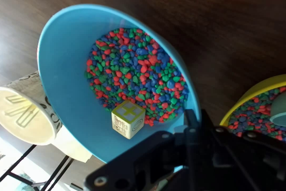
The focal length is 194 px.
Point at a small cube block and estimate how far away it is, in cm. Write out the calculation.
Position in the image: (128, 118)
Edges: (118, 132), (137, 105)
Apparent size = sqrt((137 - 118)^2 + (132 - 105)^2) = 33 px
Actual size: about 4.2 cm
Depth = focal length * actual size / apparent size = 194 * 4.2 / 33 = 24.7 cm
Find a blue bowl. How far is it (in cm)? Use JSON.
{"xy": [70, 72], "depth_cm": 23.0}
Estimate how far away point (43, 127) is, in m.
0.241
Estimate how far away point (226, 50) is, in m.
0.237
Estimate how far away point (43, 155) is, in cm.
51.9
